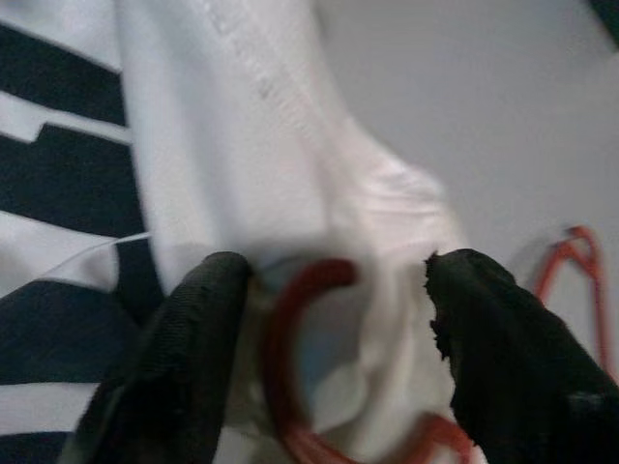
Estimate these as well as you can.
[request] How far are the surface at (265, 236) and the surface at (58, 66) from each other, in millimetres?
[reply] 79 mm
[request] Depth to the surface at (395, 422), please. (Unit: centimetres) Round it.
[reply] 10 cm
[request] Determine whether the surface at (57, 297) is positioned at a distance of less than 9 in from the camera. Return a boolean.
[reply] True
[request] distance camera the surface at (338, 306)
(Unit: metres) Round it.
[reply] 0.10 m
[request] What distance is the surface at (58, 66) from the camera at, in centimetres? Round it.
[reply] 11 cm
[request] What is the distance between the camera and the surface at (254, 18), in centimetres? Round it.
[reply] 10 cm
